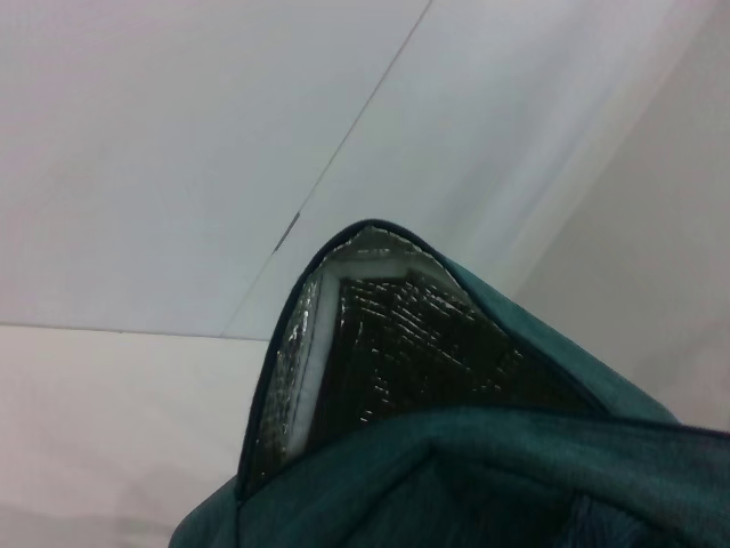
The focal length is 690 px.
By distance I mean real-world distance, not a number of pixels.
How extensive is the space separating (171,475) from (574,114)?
0.96 meters

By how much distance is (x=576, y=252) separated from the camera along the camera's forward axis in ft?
5.30

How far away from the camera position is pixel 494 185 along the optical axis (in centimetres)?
105.0

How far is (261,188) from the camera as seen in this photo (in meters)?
0.58

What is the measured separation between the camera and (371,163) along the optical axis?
71.1 centimetres

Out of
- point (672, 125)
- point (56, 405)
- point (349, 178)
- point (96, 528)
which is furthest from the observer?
point (672, 125)

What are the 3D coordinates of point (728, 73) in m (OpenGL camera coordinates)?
(0.802, 0.442, -1.517)

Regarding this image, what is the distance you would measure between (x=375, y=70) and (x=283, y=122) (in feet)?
0.37

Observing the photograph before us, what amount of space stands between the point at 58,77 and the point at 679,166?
1463 millimetres

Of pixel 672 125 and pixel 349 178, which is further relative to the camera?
pixel 672 125

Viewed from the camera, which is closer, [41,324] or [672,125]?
[41,324]

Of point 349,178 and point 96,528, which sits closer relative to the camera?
point 96,528

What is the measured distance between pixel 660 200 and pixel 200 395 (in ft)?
4.31

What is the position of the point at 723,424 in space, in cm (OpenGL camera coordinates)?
(77.7, -31.1, -149.0)

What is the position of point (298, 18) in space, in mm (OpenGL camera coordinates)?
(-42, 185, -499)

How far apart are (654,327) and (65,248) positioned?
54.13 inches

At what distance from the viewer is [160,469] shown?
42.0cm

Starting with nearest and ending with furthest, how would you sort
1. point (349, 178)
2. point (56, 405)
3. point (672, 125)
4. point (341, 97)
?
point (56, 405)
point (341, 97)
point (349, 178)
point (672, 125)

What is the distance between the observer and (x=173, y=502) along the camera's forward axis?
39.8 cm

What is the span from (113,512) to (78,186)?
7.74 inches

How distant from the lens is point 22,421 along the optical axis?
382mm

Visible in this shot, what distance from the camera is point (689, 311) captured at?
1.51 meters

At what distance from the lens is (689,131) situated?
1.54m
